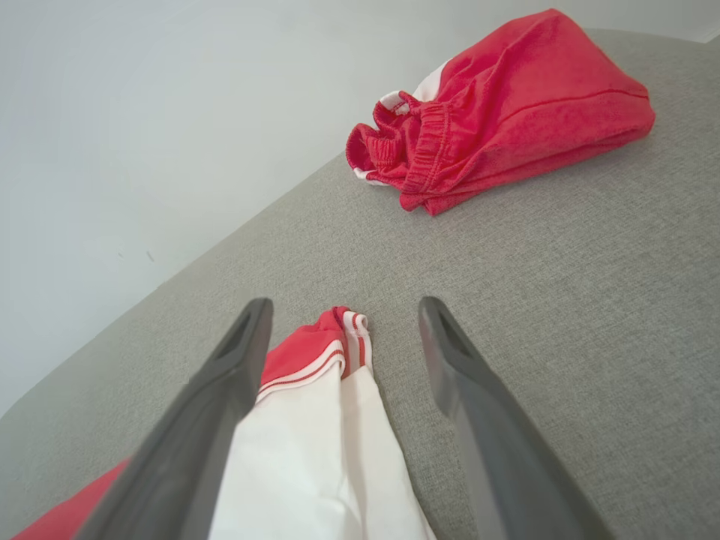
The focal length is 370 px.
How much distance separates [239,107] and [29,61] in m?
0.25

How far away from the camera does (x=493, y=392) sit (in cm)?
7.3

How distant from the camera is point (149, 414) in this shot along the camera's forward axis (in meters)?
0.29

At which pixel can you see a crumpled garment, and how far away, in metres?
[514,113], 0.211 metres

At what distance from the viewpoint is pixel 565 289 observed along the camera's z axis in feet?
0.58

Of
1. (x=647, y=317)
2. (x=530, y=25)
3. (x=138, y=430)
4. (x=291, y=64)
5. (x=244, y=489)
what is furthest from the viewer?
(x=291, y=64)

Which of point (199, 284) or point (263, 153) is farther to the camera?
point (263, 153)

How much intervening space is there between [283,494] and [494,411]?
0.14 metres

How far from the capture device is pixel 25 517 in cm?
31.3

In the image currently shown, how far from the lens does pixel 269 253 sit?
0.36m

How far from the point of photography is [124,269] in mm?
612

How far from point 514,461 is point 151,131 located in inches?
23.27

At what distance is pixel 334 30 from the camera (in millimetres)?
489

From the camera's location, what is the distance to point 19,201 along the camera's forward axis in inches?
20.66

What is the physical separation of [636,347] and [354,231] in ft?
0.66

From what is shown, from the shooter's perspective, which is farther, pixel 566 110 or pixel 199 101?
pixel 199 101

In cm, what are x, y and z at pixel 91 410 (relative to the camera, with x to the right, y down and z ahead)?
(-27.6, 14.4, 36.0)

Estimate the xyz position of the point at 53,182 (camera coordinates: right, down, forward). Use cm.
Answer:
(-43.5, -12.5, 52.1)
